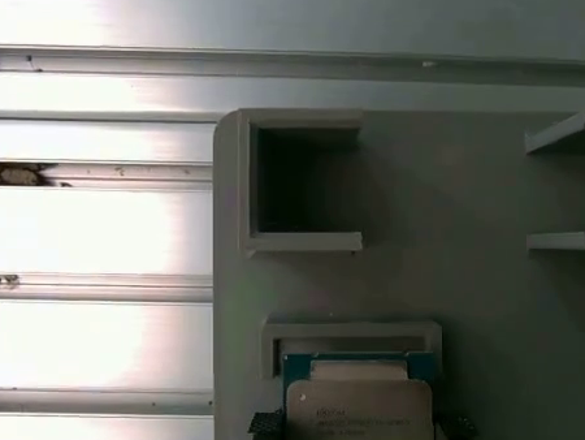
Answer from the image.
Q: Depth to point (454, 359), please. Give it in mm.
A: 170
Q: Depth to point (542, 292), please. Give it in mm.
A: 170
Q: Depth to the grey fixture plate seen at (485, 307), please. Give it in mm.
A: 170
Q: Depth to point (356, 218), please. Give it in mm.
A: 173
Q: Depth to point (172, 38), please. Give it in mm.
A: 185
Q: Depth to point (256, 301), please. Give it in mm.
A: 174
